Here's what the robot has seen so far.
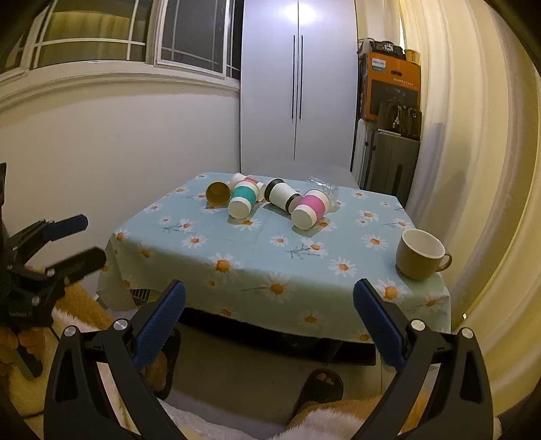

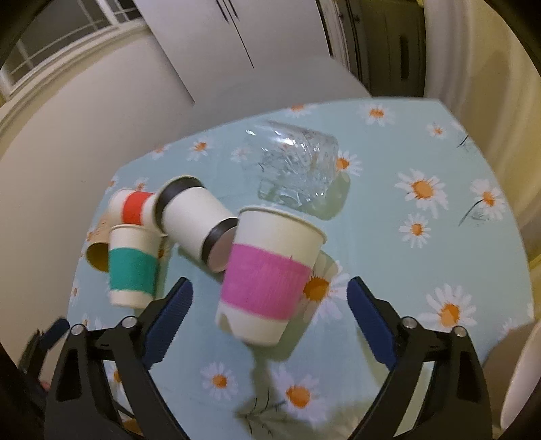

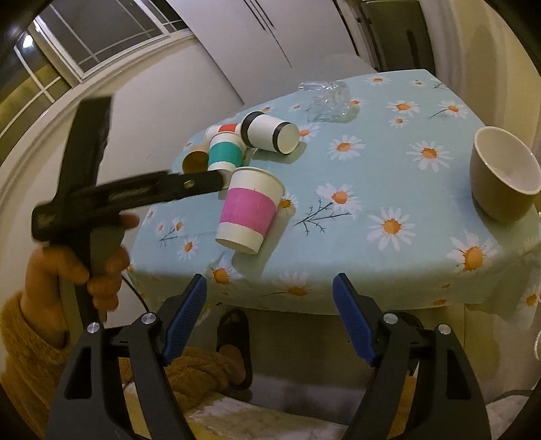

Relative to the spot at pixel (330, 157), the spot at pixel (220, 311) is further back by 17.8 inches.
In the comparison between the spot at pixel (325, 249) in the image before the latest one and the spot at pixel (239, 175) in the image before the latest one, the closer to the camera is the spot at pixel (325, 249) in the image before the latest one.
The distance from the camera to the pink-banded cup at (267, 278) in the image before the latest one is 5.2 inches.
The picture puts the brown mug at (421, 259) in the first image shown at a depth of 11.1 inches.
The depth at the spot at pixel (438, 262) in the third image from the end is 10.7 inches.
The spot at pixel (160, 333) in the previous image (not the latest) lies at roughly 2.8 inches from the camera.
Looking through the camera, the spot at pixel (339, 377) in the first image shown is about 18.9 inches away.
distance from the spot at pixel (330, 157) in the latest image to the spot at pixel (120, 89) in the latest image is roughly 40.1 inches
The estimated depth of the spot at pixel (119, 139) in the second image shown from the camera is 28.8 inches.
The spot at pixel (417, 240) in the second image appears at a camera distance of 6.3 inches.
